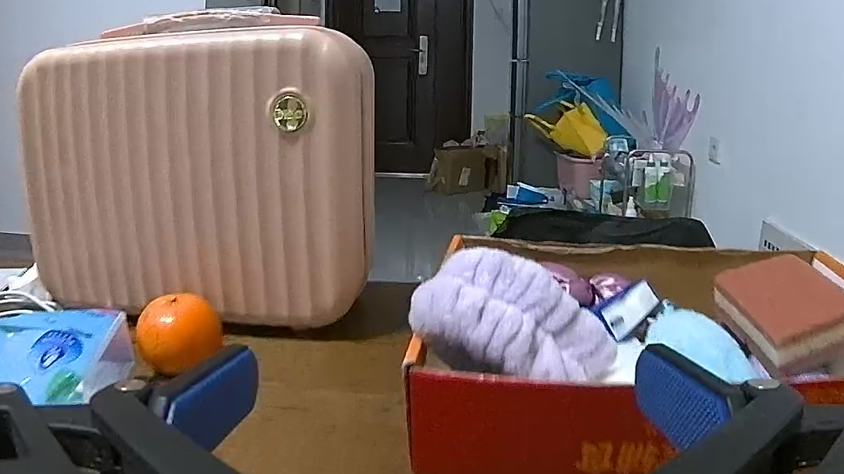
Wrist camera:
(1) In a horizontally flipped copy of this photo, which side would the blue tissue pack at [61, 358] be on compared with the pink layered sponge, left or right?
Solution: right
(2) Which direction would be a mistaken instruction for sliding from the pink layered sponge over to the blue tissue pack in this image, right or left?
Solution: right
